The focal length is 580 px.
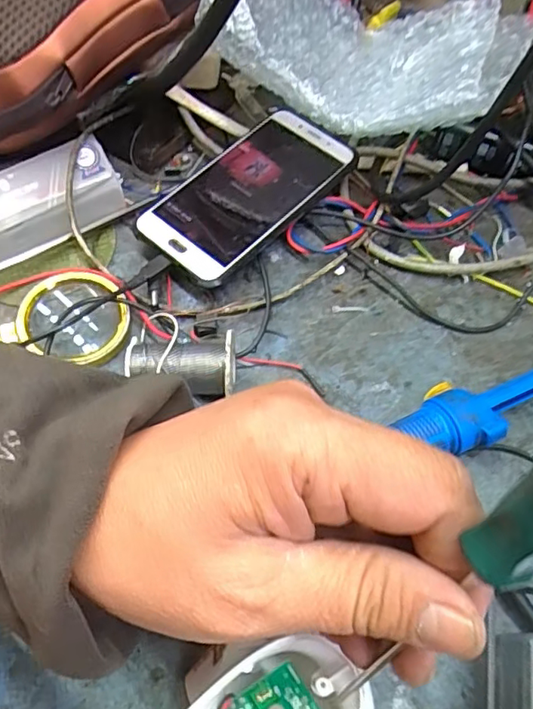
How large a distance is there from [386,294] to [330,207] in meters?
0.075

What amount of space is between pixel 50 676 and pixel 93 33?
360 mm

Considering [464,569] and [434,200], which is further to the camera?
[434,200]

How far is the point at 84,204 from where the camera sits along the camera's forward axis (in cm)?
39.3

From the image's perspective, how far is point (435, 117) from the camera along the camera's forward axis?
33.6 cm

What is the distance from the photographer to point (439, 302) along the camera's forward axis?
0.395 meters

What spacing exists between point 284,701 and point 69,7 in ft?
1.240

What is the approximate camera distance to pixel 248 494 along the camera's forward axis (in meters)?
0.146

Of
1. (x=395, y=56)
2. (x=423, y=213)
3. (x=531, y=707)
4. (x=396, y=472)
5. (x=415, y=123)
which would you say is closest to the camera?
(x=396, y=472)

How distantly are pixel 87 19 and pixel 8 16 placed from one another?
0.044 meters

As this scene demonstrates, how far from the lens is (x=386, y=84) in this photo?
0.375 m

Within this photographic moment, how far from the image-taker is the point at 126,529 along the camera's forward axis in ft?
0.501

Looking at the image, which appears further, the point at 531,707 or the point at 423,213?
the point at 423,213

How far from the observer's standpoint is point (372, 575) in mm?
153

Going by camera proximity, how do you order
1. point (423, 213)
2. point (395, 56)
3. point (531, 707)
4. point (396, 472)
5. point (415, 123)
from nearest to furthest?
point (396, 472), point (531, 707), point (415, 123), point (395, 56), point (423, 213)

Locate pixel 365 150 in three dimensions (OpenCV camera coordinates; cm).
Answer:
(7.0, -14.7, 43.8)

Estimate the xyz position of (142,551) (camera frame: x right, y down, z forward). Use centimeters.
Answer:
(-3.3, 5.3, 15.0)

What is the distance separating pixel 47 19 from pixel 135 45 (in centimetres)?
5.6

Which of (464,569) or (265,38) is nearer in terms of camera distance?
(464,569)

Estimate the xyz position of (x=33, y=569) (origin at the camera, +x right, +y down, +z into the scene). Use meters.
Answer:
(-0.062, 0.058, 0.148)

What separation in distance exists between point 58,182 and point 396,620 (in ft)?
1.122

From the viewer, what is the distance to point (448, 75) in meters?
0.332

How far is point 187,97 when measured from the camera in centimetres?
43.0
